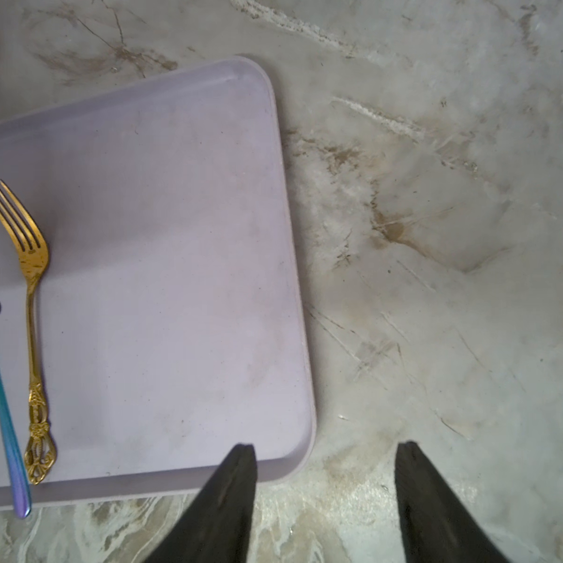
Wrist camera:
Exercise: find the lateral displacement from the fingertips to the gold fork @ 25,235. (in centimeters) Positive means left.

+23.2

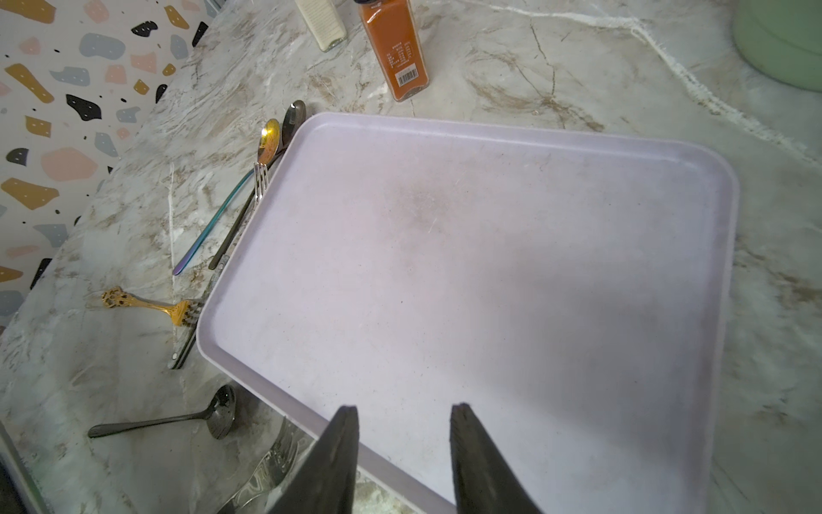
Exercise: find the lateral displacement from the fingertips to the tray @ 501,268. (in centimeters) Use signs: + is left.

-7.1

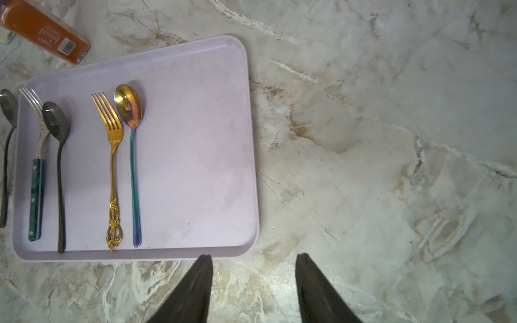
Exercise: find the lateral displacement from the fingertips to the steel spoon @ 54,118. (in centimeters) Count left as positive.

+30.0

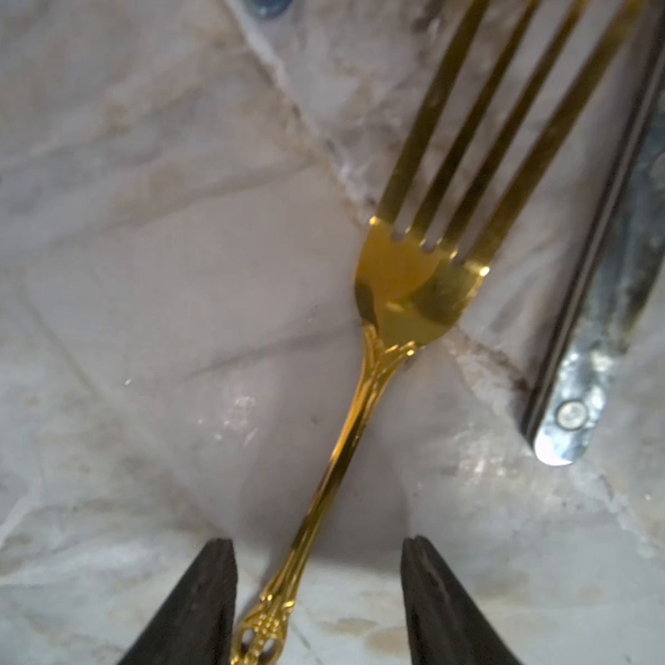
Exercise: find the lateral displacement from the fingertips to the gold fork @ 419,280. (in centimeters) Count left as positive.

-2.1

